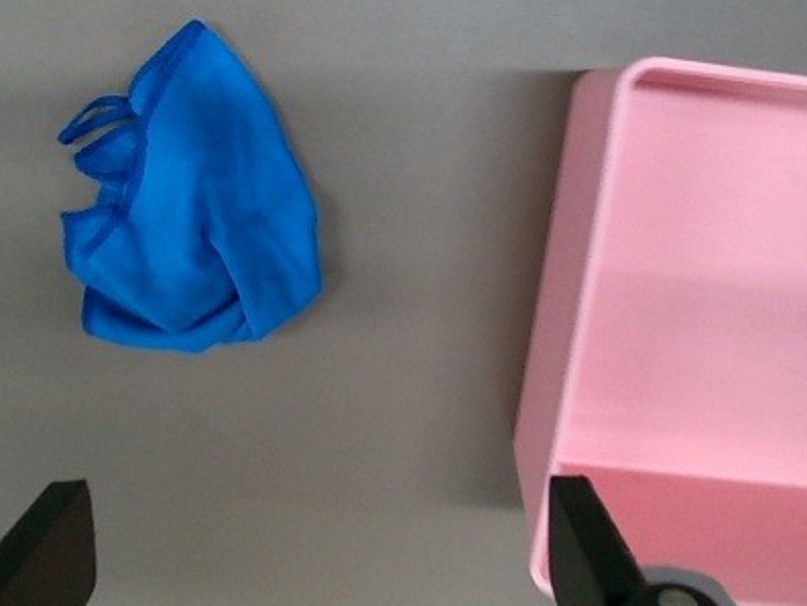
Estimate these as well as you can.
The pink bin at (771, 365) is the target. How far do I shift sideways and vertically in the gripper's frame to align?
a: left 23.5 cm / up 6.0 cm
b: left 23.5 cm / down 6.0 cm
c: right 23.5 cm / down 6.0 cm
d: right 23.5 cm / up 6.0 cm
c
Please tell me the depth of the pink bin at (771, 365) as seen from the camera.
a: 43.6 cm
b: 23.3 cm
a
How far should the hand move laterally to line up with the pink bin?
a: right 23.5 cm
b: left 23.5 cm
a
